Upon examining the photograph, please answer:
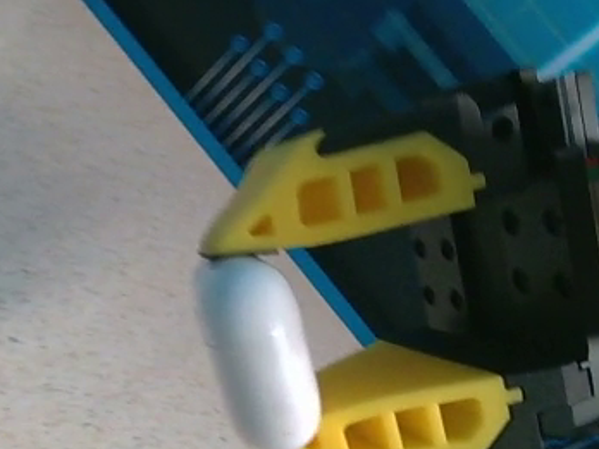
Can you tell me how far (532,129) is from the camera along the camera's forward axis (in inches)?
7.04

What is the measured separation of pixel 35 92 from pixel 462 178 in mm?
506

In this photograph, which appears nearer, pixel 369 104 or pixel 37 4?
pixel 37 4

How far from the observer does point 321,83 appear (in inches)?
30.12

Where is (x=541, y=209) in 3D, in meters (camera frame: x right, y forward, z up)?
(0.060, 0.173, 0.004)

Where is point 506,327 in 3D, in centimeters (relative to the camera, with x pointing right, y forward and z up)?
(5.9, 19.7, -3.0)

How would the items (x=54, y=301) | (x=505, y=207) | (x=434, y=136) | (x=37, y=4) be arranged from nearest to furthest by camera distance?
(x=434, y=136), (x=505, y=207), (x=54, y=301), (x=37, y=4)

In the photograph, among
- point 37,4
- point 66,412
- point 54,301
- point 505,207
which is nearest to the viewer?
point 505,207

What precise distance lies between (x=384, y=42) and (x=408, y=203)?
60.7cm

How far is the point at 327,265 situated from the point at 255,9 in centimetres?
30.5

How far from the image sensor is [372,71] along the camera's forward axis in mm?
745

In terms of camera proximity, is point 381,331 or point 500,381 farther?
point 381,331

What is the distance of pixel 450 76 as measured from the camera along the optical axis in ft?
2.367

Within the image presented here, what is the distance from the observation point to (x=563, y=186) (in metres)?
0.168

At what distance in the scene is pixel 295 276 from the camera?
28.53 inches

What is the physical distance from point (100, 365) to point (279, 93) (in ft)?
1.445

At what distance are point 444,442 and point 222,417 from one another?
0.349m

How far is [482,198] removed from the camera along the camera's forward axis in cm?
17.6

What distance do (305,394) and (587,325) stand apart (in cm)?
7.3

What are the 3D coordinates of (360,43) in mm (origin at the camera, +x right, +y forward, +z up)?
(64, 743, 193)

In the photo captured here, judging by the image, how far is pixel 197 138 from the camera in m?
0.778

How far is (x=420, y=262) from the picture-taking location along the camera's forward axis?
22.6 cm

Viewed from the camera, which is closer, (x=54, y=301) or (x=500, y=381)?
(x=500, y=381)
